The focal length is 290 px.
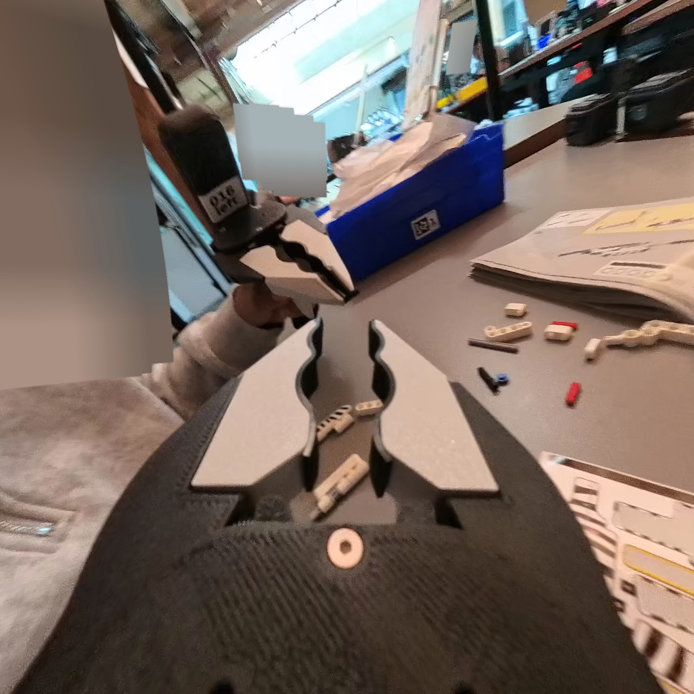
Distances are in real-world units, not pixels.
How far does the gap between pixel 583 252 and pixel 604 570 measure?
23.5 centimetres

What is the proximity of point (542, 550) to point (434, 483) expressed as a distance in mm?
21

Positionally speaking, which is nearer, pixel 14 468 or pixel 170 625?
pixel 170 625

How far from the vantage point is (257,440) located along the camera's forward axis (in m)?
0.07

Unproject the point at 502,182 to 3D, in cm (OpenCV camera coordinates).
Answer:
(23.3, -24.6, 43.6)

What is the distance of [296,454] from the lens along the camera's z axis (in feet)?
0.23

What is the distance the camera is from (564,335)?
0.20m

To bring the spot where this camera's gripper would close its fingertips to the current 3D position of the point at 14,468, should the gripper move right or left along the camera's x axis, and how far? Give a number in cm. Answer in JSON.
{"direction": "left", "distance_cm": 21.0}

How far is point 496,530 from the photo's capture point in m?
0.06

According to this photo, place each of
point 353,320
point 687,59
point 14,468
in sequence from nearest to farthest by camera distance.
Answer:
point 14,468 < point 353,320 < point 687,59

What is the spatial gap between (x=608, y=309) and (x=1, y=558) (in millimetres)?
406

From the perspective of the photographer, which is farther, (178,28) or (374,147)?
(178,28)

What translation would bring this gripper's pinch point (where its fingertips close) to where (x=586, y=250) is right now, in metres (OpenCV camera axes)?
(0.203, -0.068, 0.095)

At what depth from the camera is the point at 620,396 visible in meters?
0.16

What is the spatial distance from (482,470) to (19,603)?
0.24 metres

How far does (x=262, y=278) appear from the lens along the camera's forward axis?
0.22 metres

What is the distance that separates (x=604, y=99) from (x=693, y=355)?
516mm

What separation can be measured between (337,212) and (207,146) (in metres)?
0.26

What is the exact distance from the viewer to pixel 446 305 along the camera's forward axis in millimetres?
309

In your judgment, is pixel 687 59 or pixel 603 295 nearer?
pixel 603 295

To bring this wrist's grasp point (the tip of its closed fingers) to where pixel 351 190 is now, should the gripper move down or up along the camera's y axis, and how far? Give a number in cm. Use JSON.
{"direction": "up", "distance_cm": 22.2}

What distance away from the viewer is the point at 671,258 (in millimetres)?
192

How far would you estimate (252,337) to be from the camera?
334mm

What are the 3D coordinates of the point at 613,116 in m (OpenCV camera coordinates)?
(0.409, -0.354, 0.447)

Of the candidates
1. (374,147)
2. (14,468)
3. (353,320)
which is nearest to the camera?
(14,468)

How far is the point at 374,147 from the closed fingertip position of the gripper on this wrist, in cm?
45.4

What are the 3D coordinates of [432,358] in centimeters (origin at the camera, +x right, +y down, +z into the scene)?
(7.5, 1.0, 25.6)
